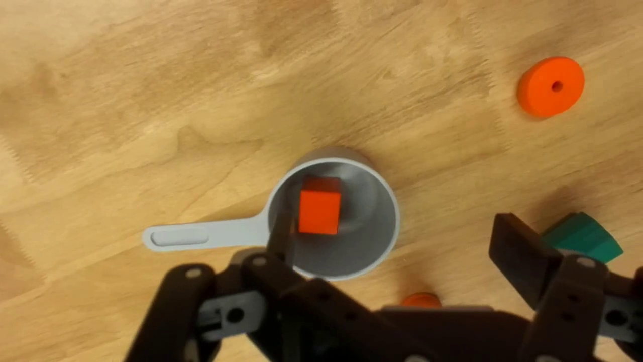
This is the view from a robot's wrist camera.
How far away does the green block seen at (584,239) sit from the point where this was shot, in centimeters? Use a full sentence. The green block seen at (584,239) appears at a camera distance of 26.4 cm.
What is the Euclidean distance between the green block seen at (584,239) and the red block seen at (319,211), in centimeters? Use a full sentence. The real-world distance between the green block seen at (584,239) and the red block seen at (319,211) is approximately 19.1 cm.
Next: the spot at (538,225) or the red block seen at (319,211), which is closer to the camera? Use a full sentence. Looking at the spot at (538,225) and the red block seen at (319,211), what sits nearer the lens is the red block seen at (319,211).
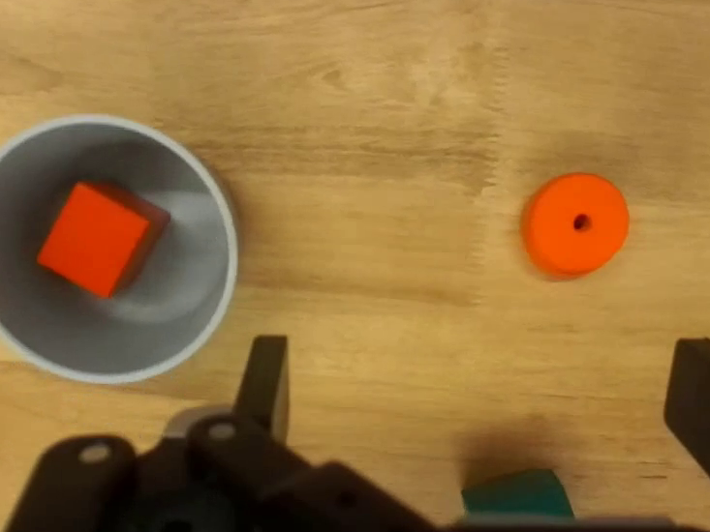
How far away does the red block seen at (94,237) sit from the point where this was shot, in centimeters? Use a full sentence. The red block seen at (94,237) appears at a camera distance of 24.2 cm.
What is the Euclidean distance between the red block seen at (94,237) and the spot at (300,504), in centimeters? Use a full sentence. The real-world distance between the red block seen at (94,237) and the spot at (300,504) is approximately 17.9 cm.
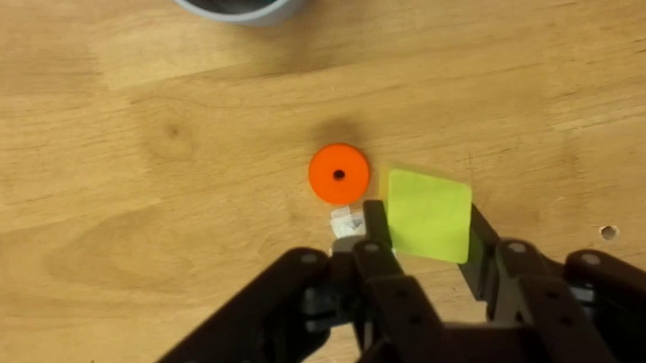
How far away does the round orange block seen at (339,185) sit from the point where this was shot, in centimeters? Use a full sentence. The round orange block seen at (339,185) appears at a camera distance of 26.2 cm.
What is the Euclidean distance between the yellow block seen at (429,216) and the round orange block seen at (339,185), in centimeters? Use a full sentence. The real-world distance between the yellow block seen at (429,216) and the round orange block seen at (339,185) is approximately 12.0 cm.
